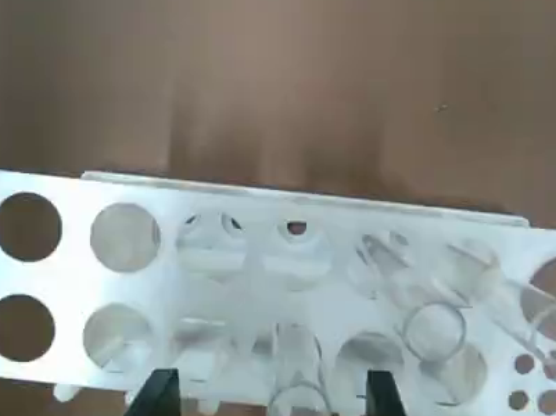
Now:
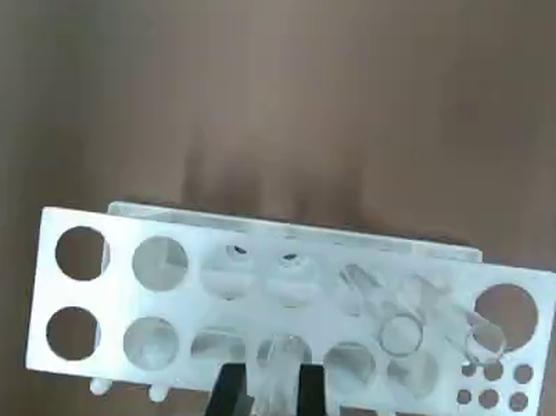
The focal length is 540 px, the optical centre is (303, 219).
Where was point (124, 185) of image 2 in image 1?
[96, 153]
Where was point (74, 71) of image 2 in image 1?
[37, 20]
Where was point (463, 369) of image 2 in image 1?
[517, 365]
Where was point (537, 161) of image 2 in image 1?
out of view
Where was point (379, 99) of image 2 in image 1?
[399, 42]
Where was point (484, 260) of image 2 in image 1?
[529, 232]
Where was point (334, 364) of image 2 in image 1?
[351, 358]
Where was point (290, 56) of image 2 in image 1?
out of view
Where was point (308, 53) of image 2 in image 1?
out of view
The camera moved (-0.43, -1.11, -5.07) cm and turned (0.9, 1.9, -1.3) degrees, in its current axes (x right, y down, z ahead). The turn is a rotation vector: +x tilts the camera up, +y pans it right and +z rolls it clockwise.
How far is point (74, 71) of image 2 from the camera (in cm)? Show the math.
Same point in image 1: (37, 20)
Lens distortion: small
Corrected for the turn = (37, 20) rotated by (-0.9, -1.9, 1.3) degrees = (21, 20)
Shift in x = 21 − 74 = -53 px
Pixels from centre = 21 − 303 = -282 px
Depth = (focal length × move right − pixels from centre × move ahead) ÷ shift = (540 × (-0.43) − (-282) × (-5.07)) ÷ (-53) = (-232.2 − 1429.74) ÷ (-53) = -1661.94 ÷ (-53) = 31.4 cm
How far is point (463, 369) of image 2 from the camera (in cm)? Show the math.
Same point in image 1: (517, 365)
Lens distortion: small
Corrected for the turn = (517, 365) rotated by (-0.9, -1.9, 1.3) degrees = (494, 377)
Shift in x = 494 − 463 = 31 px
Pixels from centre = 494 − 303 = 191 px
Depth = (focal length × move right − pixels from centre × move ahead) ÷ shift = (540 × (-0.43) − 191 × (-5.07)) ÷ 31 = (-232.2 − (-968.37)) ÷ 31 = 736.17 ÷ 31 = 23.7 cm
